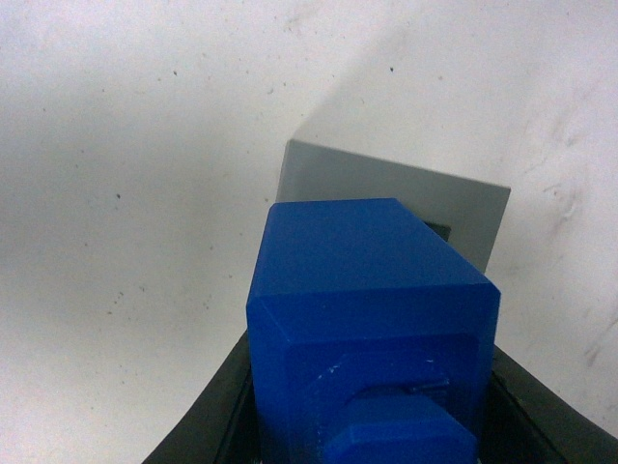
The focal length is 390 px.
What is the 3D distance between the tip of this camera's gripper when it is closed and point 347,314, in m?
0.036

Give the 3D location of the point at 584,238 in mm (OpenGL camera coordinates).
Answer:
(176, -1, -243)

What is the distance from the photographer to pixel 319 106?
210 millimetres

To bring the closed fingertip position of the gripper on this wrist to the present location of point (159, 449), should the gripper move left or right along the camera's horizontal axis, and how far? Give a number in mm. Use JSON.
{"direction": "left", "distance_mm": 32}

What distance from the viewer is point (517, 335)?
10.15 inches

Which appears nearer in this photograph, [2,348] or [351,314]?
[351,314]

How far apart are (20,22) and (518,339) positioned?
339mm

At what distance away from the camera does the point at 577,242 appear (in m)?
0.244

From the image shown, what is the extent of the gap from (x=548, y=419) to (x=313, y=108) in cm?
18.1

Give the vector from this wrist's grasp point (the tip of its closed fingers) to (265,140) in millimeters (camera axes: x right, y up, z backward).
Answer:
(-32, 75, -111)

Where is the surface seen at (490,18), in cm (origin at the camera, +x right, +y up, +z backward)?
(9.9, 11.9, -20.8)

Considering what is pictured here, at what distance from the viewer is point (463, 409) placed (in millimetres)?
71

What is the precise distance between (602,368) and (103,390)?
0.333 m

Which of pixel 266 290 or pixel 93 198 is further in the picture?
pixel 93 198

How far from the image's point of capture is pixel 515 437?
2.69 inches

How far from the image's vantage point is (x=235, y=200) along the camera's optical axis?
21.6 centimetres

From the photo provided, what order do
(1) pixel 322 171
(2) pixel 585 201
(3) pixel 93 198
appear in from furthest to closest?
(2) pixel 585 201 > (3) pixel 93 198 > (1) pixel 322 171

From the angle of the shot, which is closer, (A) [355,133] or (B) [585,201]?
(A) [355,133]

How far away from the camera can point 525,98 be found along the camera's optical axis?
0.218m

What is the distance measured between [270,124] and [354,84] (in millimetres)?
51

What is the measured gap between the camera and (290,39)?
0.201 m

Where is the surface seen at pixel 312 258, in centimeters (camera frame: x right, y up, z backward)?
(0.1, -0.5, -8.3)

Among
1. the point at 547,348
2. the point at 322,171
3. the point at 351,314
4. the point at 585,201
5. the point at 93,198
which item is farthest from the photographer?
the point at 547,348

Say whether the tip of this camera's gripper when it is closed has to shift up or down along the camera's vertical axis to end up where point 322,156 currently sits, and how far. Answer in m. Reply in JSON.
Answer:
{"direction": "up", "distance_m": 0.053}

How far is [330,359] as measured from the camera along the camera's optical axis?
0.065 meters

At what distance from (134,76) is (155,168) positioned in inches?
1.88

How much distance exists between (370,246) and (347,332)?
1.19 inches
